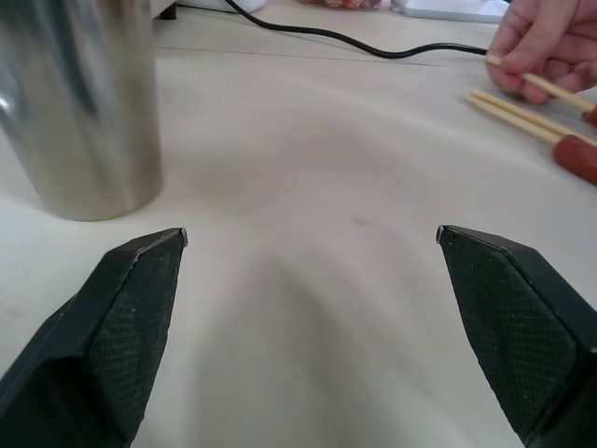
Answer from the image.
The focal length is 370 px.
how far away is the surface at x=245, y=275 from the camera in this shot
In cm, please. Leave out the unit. 12.9
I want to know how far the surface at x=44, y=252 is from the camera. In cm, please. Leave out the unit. 12.7
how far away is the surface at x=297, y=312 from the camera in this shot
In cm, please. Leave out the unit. 11.9
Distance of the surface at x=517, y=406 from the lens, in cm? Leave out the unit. 6.7
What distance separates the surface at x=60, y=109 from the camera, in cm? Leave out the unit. 11.1
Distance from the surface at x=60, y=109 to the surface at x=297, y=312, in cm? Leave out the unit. 9.6
